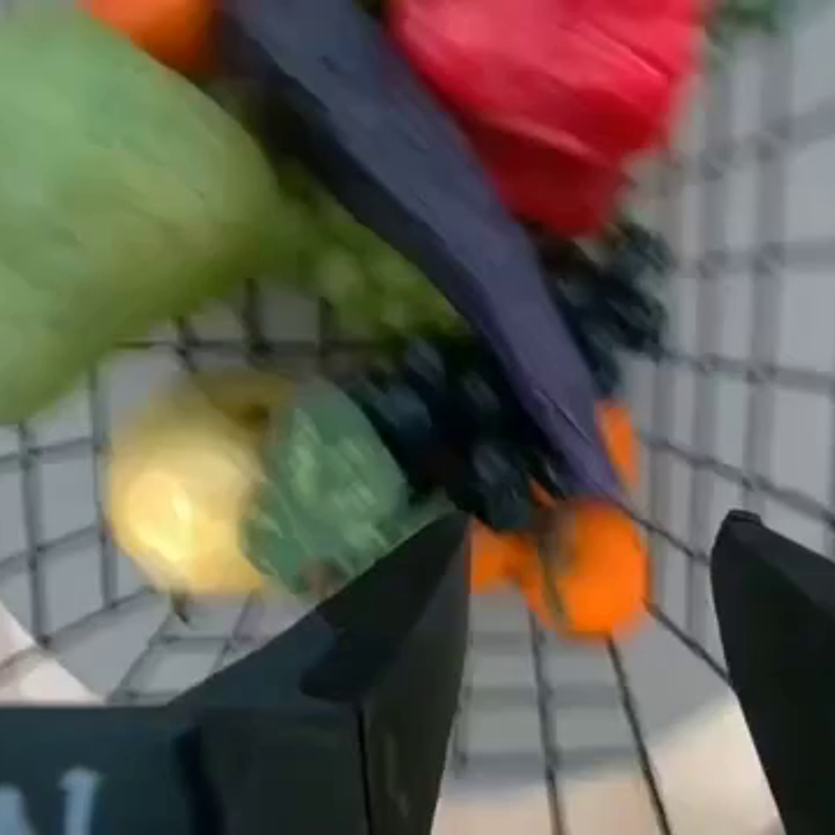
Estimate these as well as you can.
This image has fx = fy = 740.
The planar move that aligns the end effector with the pear is 11 cm left and 4 cm up.
The planar move that aligns the end effector with the pepper is 0 cm left and 7 cm up.
To grasp the lemon, the jaws have to slide left.
